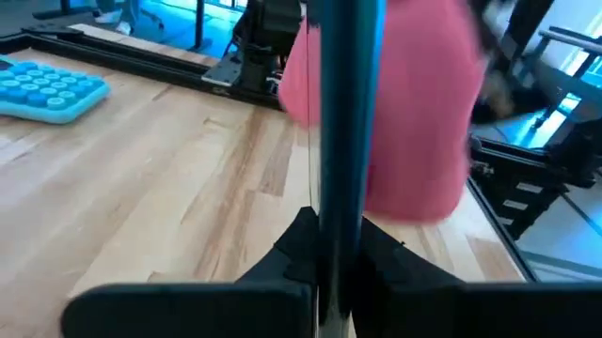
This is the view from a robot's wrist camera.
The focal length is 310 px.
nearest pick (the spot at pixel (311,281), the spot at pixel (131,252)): The spot at pixel (311,281).
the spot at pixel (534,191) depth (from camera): 22.1 inches.
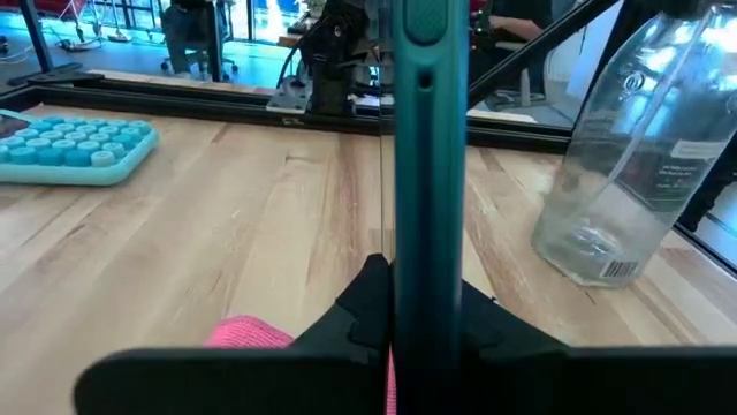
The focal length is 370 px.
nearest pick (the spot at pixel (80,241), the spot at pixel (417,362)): The spot at pixel (417,362).
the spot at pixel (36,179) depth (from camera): 12.0 inches.
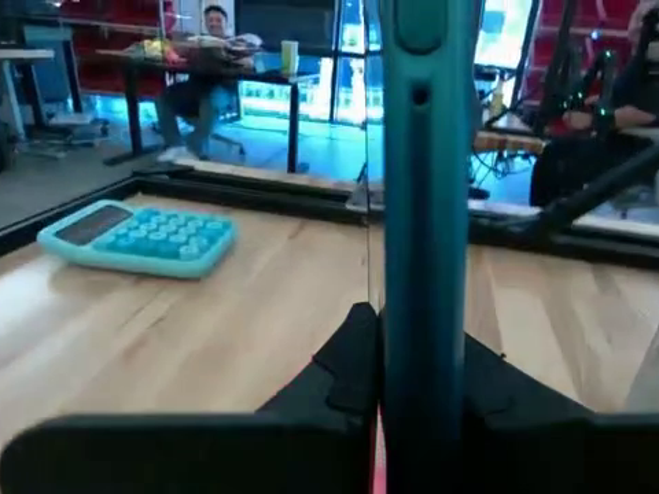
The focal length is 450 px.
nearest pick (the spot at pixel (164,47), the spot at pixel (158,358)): The spot at pixel (158,358).
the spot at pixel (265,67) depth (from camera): 139.4 inches.
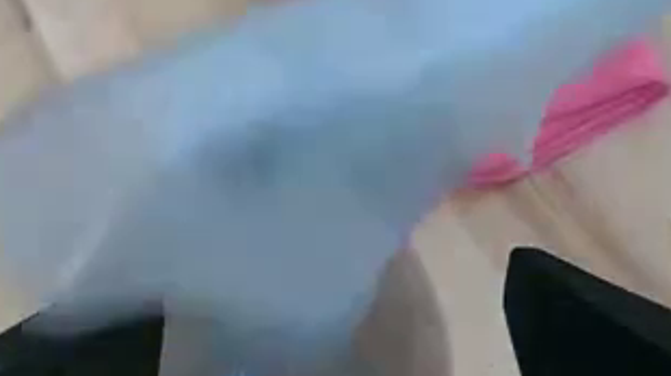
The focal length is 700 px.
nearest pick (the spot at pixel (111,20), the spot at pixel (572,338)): The spot at pixel (572,338).
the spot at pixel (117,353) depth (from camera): 3.2 inches.
